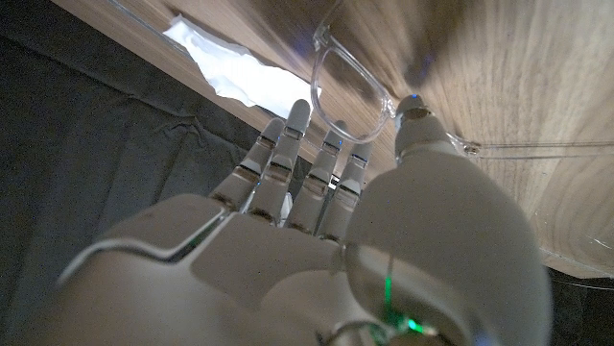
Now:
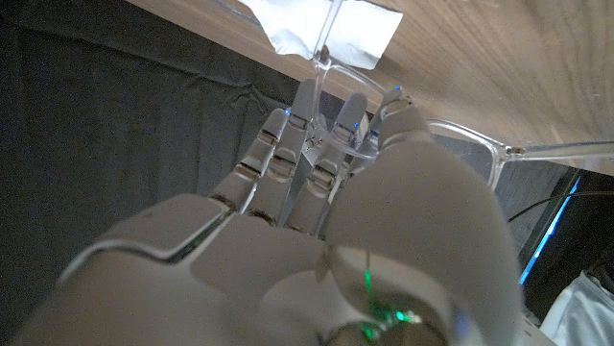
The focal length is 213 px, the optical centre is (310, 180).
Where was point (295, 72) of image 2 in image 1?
[243, 115]
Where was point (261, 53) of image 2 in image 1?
[207, 90]
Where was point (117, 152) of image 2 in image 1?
out of view
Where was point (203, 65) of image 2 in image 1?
[141, 88]
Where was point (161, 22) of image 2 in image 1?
[97, 35]
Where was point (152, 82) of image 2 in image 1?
[67, 90]
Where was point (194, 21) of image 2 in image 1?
[135, 44]
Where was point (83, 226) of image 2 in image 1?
out of view
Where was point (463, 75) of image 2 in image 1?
[375, 147]
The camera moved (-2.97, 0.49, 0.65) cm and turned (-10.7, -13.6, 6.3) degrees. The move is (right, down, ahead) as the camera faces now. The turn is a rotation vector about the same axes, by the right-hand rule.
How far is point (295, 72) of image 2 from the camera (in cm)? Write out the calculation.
Same point in image 1: (243, 115)
Lens distortion: small, but non-square pixels can throw off triangulation
Depth ≈ 53.0 cm
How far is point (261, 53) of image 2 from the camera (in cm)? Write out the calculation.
Same point in image 1: (207, 90)
Lens distortion: small, but non-square pixels can throw off triangulation
Depth ≈ 45.0 cm
